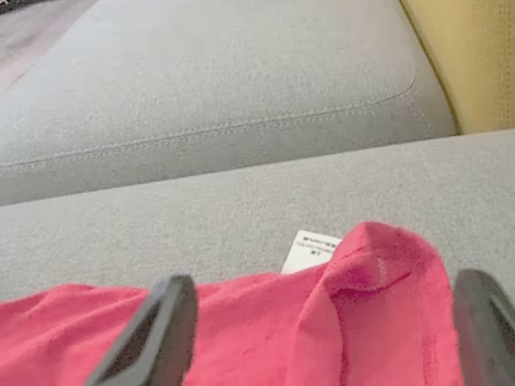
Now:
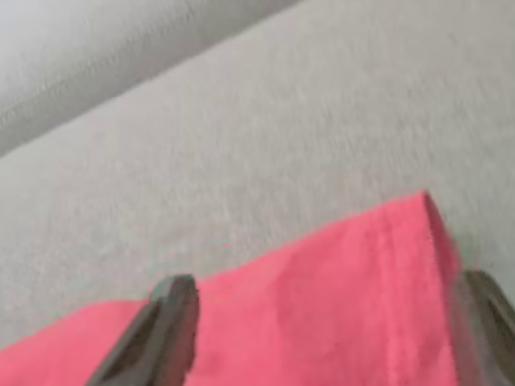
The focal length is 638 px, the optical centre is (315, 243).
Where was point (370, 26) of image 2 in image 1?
[398, 195]
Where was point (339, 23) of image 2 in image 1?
[372, 185]
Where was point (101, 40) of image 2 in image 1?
[144, 127]
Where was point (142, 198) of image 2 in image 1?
[193, 274]
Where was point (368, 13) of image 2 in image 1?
[396, 184]
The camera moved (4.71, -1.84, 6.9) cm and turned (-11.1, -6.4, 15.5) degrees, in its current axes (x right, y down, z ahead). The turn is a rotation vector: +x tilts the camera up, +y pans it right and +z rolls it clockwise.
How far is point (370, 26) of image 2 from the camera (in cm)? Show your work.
In image 1: (398, 195)
Lens distortion: small
Without the rotation = (398, 195) rotated by (11.1, 6.4, -15.5) degrees = (442, 34)
Disparity in x = 442 - 370 = 72 px
Pixels from centre = 442 - 315 = 127 px
Depth = (focal length * move right - pixels from centre * move ahead) / disparity = (638 * 4.71 - 127 * 6.9) / 72 = (3004.98 - 876.3) / 72 = 2128.68 / 72 = 29.6 cm
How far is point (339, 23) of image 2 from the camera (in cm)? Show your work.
In image 1: (372, 185)
Lens distortion: small
Without the rotation = (372, 185) rotated by (11.1, 6.4, -15.5) degrees = (412, 32)
Disparity in x = 412 - 339 = 73 px
Pixels from centre = 412 - 315 = 97 px
Depth = (focal length * move right - pixels from centre * move ahead) / disparity = (638 * 4.71 - 97 * 6.9) / 73 = (3004.98 - 669.3) / 73 = 2335.68 / 73 = 32.0 cm
